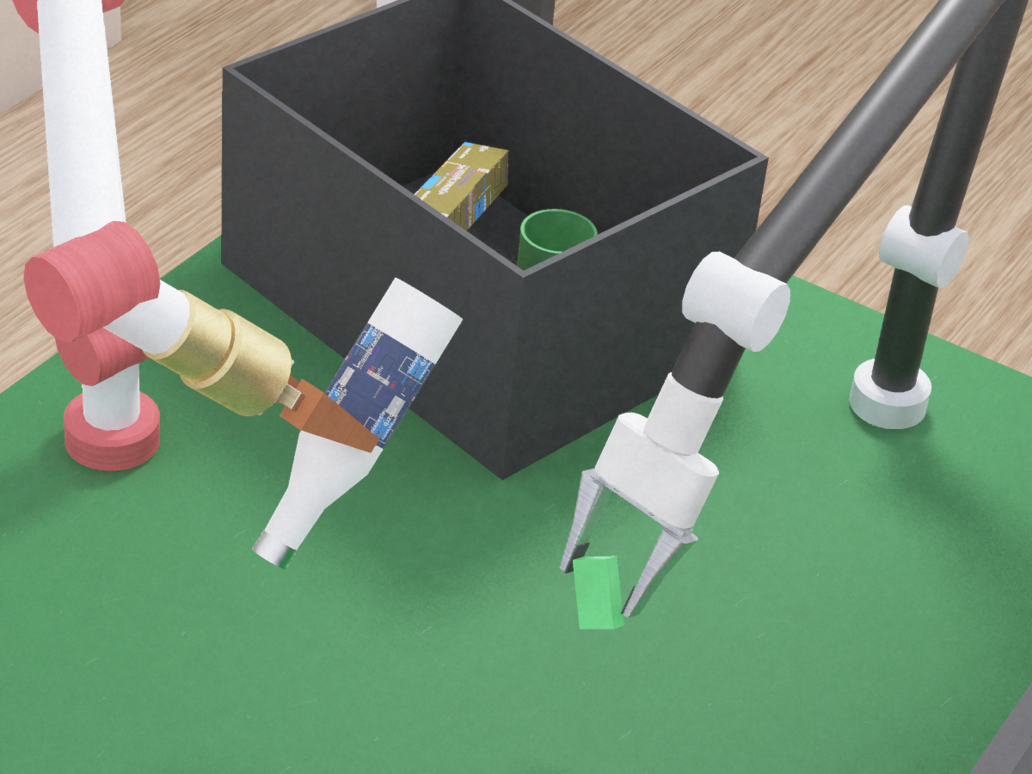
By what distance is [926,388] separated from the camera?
86.95 inches

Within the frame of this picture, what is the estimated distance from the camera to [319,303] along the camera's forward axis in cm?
222.4

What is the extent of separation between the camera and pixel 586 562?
184.4 centimetres

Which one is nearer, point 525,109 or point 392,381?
point 392,381

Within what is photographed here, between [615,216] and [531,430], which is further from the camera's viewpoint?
[615,216]

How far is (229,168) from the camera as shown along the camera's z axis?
7.380 ft

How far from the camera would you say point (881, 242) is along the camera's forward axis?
211.6 cm

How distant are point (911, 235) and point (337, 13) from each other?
2088 millimetres

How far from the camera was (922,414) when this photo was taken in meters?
2.214

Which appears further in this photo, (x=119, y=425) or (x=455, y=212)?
(x=455, y=212)

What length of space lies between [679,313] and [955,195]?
269mm

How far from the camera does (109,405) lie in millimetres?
2053

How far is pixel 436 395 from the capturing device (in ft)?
7.018

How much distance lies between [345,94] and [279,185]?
16.3cm

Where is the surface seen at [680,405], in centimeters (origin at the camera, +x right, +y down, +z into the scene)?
(12.0, 1.4, 176.9)

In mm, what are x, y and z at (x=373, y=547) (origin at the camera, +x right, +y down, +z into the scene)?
(-120, 135, 2034)

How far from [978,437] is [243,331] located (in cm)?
80.2
